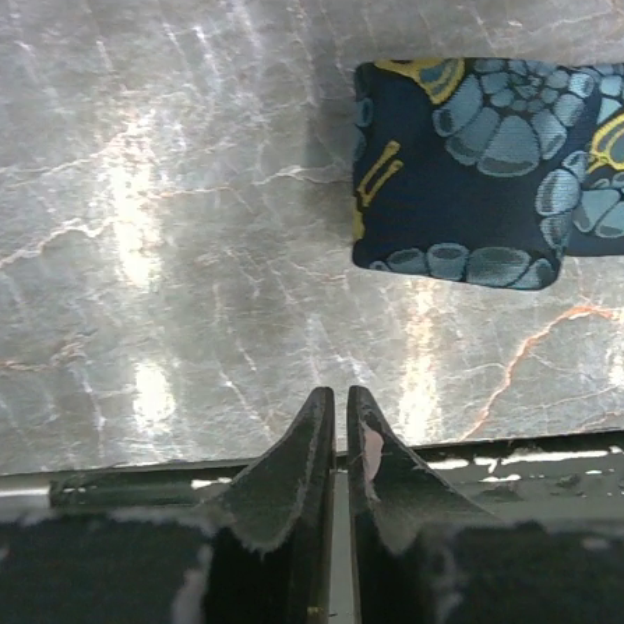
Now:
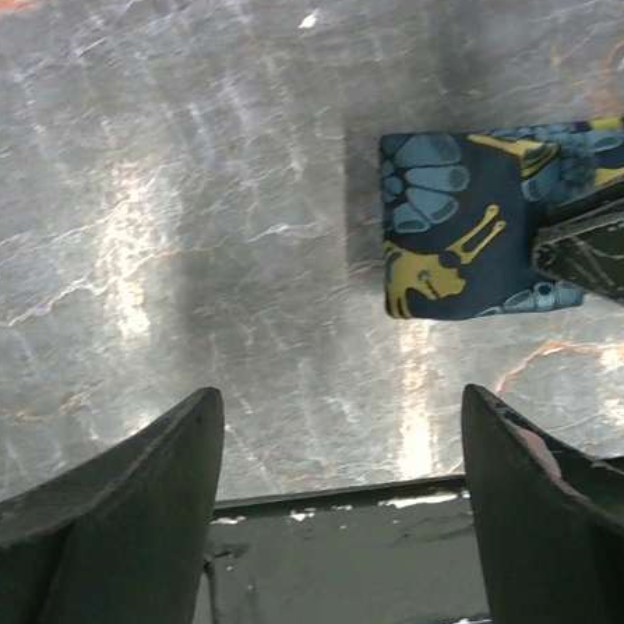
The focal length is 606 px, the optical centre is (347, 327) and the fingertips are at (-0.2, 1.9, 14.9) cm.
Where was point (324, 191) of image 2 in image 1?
[342, 131]
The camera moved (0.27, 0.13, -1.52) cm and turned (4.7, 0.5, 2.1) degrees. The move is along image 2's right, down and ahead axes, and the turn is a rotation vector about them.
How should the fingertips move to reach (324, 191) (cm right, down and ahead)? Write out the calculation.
In image 1: (342, 131)
Lens distortion: small
Without the rotation = (342, 131) rotated by (-4.7, -0.5, -2.1) degrees = (331, 185)
Parallax in x = 331 - 324 = 7 px, too small to triangulate
Estimated depth ≈ 20.0 cm
Right of the camera = (x - centre x) * depth / focal length = (324 - 347) * 20.0 / 606 = -0.8 cm
Down from the camera = (y - centre y) * depth / focal length = (191 - 327) * 20.0 / 606 = -4.5 cm
Offset = (right, down, depth) - fingertips = (-0.8, -4.5, 20.0) - (-0.2, 1.9, 14.9) = (-0.6, -6.4, 5.1) cm
Between the fingers? no
